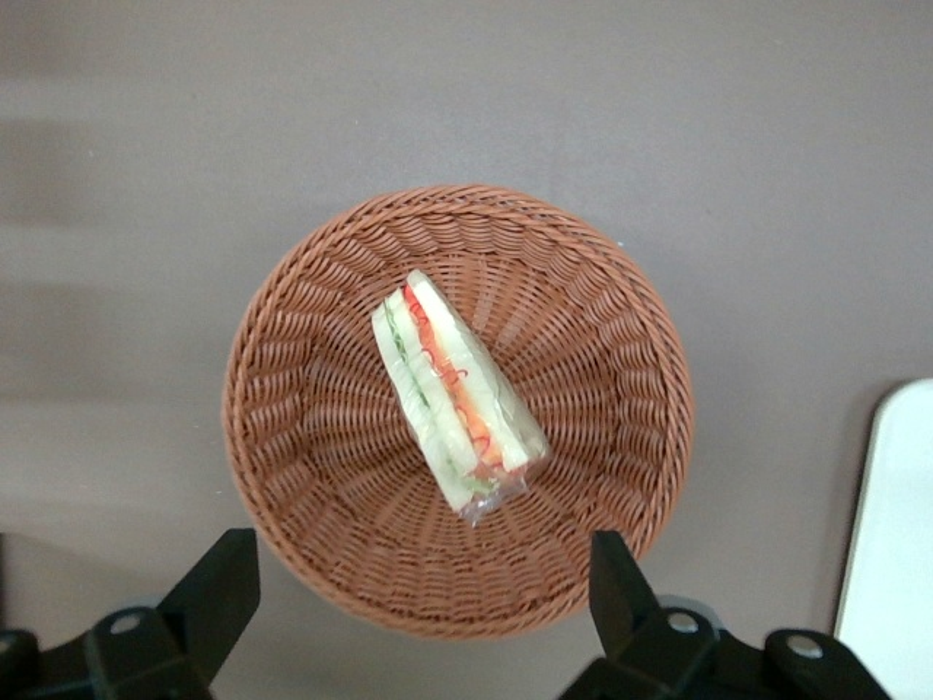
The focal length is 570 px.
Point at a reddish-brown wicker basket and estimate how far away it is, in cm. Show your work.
Pixel: (321, 438)
Edge pixels: (281, 559), (632, 262)
Size in pixels = √((632 − 281)² + (559 − 262)²) = 460 px
Actual size ≈ 29.1 cm
Depth = focal length × actual size / size in pixels = 570 × 29.1 / 460 = 36.1 cm
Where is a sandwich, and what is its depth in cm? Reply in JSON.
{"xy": [455, 394], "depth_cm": 29.7}
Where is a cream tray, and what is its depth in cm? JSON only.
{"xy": [891, 554], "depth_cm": 41.0}
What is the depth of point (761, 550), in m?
0.415
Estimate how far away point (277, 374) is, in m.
0.372
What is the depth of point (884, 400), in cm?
39.3
